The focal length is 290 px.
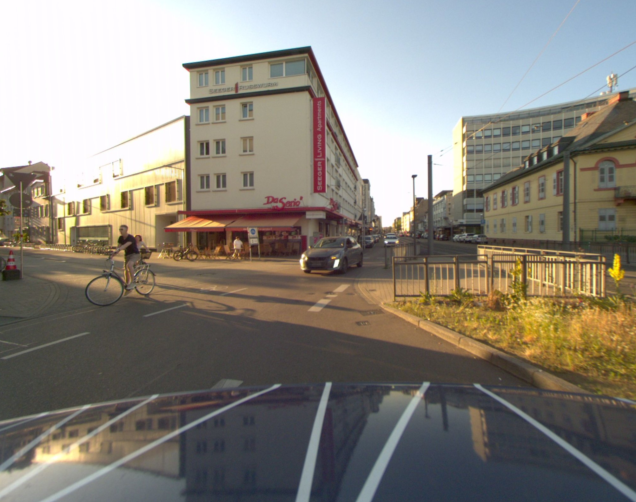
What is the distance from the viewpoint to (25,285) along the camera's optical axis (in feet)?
35.0

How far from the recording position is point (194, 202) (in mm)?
24613

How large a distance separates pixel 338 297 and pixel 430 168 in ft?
44.9

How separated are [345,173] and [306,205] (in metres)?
22.1

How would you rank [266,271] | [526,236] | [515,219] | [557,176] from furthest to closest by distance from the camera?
[515,219] → [526,236] → [557,176] → [266,271]

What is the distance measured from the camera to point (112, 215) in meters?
34.1

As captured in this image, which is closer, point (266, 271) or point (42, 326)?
point (42, 326)

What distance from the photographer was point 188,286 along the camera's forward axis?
32.3ft

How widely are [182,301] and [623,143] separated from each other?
3491 cm

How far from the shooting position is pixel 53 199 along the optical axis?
47.4 metres

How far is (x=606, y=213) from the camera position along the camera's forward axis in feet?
79.1

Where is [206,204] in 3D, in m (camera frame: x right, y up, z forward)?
(-9.20, 3.93, 24.33)

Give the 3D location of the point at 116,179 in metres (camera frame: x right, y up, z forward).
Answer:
(-22.60, 8.04, 33.12)

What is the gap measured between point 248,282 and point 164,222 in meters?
22.9

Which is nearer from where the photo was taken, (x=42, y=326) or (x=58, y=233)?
(x=42, y=326)

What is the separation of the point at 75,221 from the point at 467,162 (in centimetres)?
7108

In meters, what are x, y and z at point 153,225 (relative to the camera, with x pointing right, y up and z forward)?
(-15.72, 2.43, 28.31)

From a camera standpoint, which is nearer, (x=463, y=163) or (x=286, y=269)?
(x=286, y=269)

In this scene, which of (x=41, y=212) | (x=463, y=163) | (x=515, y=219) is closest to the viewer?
(x=515, y=219)

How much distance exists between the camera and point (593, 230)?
77.2 feet

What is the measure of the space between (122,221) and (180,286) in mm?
28468

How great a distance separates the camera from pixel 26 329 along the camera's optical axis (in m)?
5.80

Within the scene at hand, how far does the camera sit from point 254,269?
14.6 m
